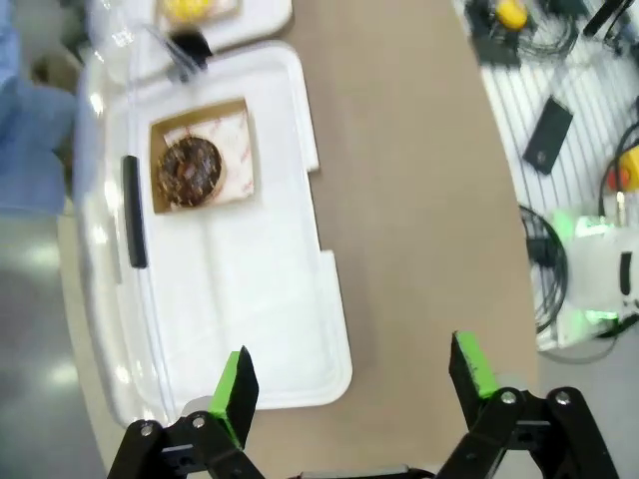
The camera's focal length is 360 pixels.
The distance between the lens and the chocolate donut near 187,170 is 17 in.
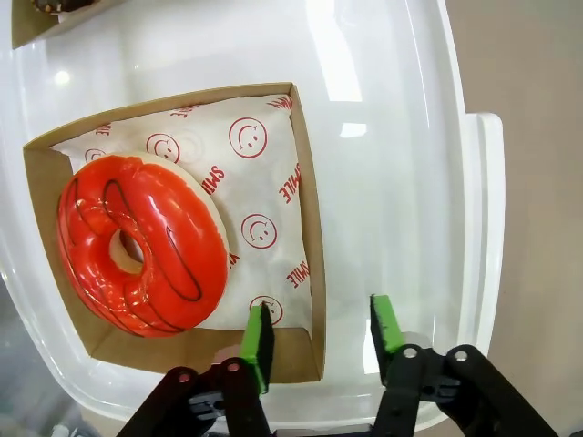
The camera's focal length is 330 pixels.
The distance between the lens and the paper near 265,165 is 6 in.
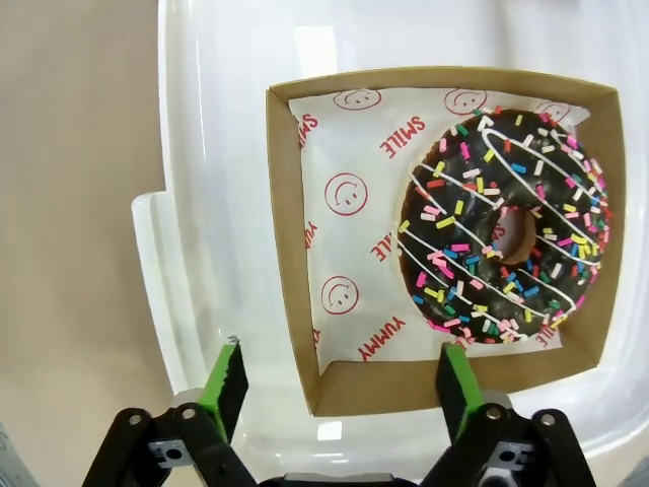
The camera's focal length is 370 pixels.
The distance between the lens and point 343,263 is 6 in.
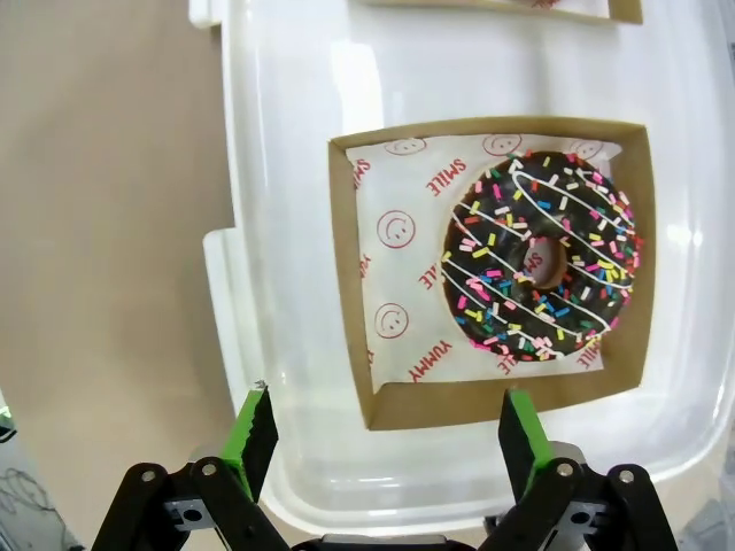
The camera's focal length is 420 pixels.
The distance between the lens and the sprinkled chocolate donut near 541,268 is 7 in.
